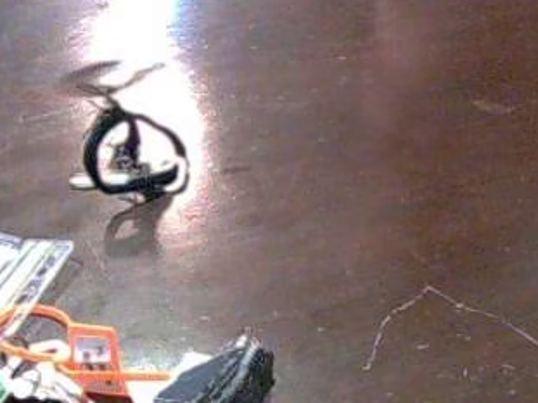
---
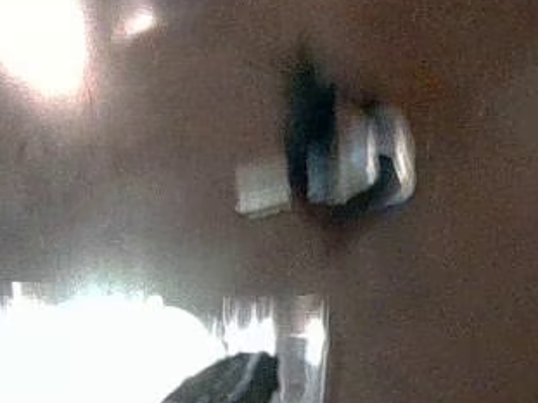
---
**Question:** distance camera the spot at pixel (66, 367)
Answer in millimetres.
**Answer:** ~158 mm.

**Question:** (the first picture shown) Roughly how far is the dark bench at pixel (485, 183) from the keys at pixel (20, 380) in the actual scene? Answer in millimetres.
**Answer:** ~183 mm.

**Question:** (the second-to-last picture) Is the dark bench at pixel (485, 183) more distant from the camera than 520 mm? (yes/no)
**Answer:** No.

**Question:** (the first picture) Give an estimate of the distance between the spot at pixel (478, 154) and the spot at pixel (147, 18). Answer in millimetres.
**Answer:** ~220 mm.

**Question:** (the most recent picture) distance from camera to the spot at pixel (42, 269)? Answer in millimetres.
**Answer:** ~174 mm.

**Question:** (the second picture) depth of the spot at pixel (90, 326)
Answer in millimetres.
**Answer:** ~163 mm.

